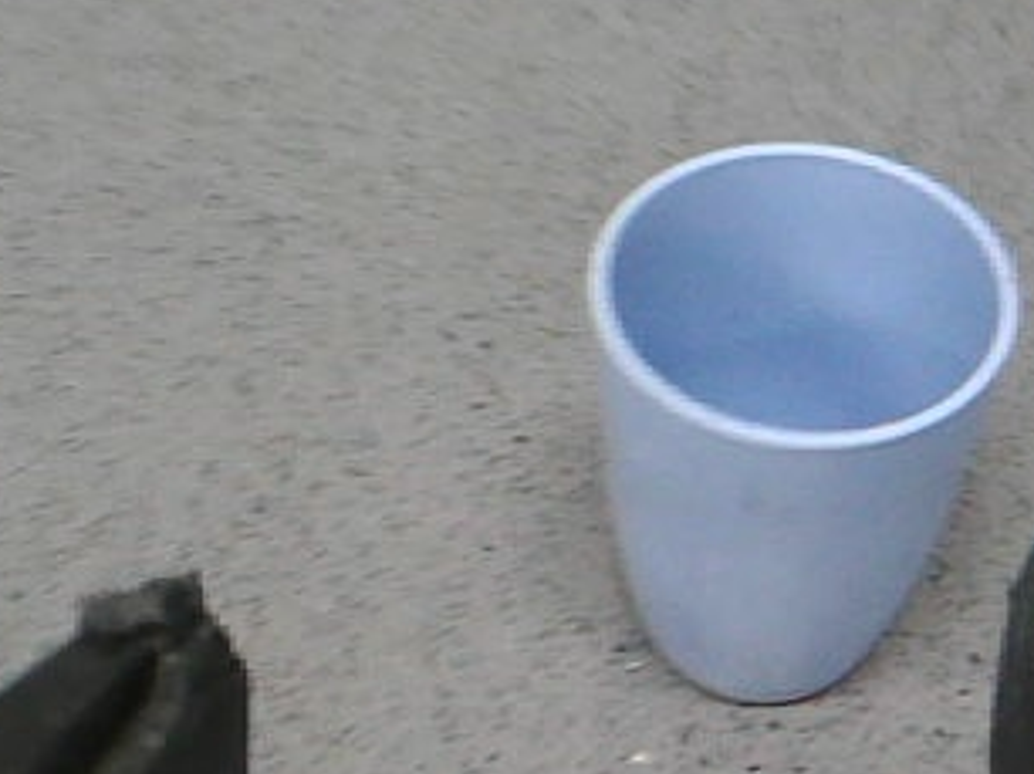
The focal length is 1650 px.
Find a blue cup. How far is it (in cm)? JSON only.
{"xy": [805, 309], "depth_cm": 35.7}
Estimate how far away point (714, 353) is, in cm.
35.9
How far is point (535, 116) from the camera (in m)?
0.506
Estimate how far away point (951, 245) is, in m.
0.323
